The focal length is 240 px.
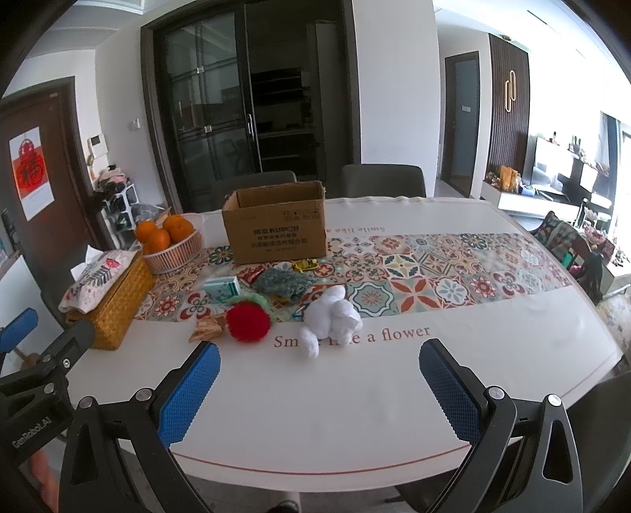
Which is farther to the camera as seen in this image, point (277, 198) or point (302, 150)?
point (302, 150)

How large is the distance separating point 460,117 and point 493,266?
372.4 cm

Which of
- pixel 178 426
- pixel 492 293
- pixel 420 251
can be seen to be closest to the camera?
pixel 178 426

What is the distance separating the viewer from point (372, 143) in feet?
4.894

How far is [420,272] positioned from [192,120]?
189.2cm

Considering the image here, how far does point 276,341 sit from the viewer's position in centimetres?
41.0

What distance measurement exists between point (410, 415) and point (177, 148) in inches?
84.44

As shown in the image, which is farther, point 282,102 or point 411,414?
point 282,102

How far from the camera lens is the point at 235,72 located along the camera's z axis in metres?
1.210

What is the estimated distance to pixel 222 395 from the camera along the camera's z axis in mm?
325

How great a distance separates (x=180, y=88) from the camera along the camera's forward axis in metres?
1.224

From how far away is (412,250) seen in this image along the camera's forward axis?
0.601 m

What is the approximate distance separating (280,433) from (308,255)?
16.10 inches

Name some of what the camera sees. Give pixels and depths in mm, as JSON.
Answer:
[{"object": "woven tissue box", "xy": [114, 303], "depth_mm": 394}, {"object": "white plush toy", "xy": [331, 315], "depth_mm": 385}, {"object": "small teal packet", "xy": [225, 287], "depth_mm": 464}, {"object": "dark green knitted cloth", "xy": [282, 286], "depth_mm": 470}, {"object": "patterned runner", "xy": [433, 272], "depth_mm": 526}, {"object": "open cardboard box", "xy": [275, 227], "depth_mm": 534}]

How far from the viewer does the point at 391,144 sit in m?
1.491

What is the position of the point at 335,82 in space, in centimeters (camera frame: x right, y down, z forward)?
(11.7, -139.8, 139.8)

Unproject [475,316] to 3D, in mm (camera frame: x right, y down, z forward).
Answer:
(313, 89, 410)

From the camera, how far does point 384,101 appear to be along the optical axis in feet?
4.255
